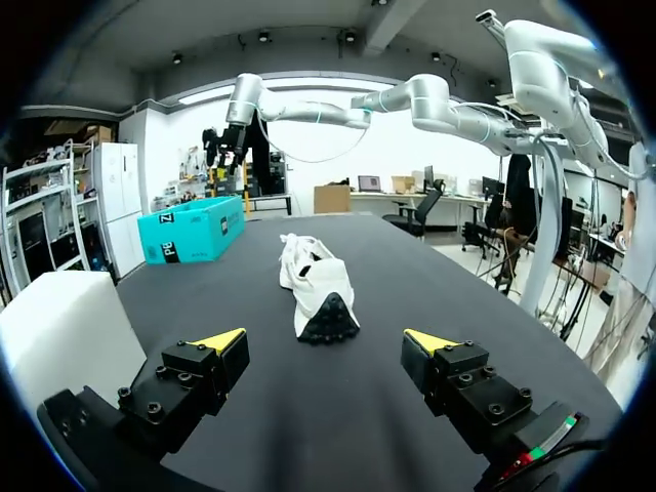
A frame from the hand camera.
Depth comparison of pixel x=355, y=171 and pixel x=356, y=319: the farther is pixel x=355, y=171.
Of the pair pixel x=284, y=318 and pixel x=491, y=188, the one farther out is pixel x=491, y=188.
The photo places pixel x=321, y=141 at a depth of 308 cm.
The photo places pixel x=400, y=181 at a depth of 313 cm.
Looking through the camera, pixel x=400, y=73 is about 250 cm away.
